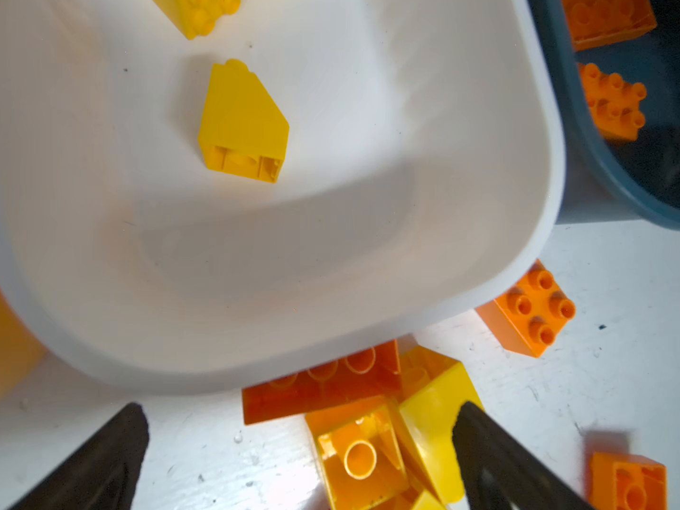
Operator: Robot self-check: advance 0.08 m in gripper direction; still short of the orange lego at [526, 317]?
Robot: No.
Operator: I'd like the distance from the camera to the yellow lego at [244, 129].
Robot: 0.117 m or so.
Operator: How far is the white rounded-rectangle plastic tray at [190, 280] laterally from where the fingertips are?
Robot: Roughly 0.046 m to the left.
Operator: Tell me if the tool tip is pointed at the yellow lego at [244, 129] with no more than 0.05 m of miss.
Robot: No.
Operator: Should the gripper go up or down in the onboard camera view so it's aimed squarely at the white rounded-rectangle plastic tray?
Robot: Move up in the image.
Operator: How far forward along the gripper's axis does the white rounded-rectangle plastic tray sit relative to the gripper's fingertips?
Robot: 0.052 m along the approach axis.
Operator: Horizontal alignment with the orange lego at [526, 317] requires moving which way, left or right?
Robot: Going by the photo, right.
